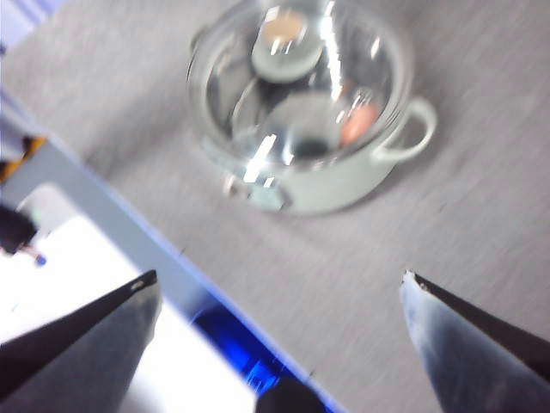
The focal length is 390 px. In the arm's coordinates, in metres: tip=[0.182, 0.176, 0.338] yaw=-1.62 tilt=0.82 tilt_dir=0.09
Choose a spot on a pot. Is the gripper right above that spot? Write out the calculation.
Pot: pixel (310, 111)
Going straight down, the gripper lands at: (321, 354)
Error right in the picture ≈ -0.004 m
Error up in the picture ≈ 0.312 m
Picture right, in the arm's axes = (cos(yaw), sin(yaw)) = (cos(-1.62), sin(-1.62)) = (-0.049, -0.999)
Picture up, in the arm's axes = (-sin(yaw), cos(yaw)) = (0.999, -0.049)
Move = error right × picture right + error up × picture up = -0.004 × (-0.049, -0.999) + 0.312 × (0.999, -0.049) = (0.312, -0.011) m
Goal = tip + move = (0.182, 0.176) + (0.312, -0.011) = (0.494, 0.165) m
Distance to move = √(0.312² + (-0.011)²) = 0.312 m
Lined up (within 0.02 m)? 0.312 ≥ 0.02, so no
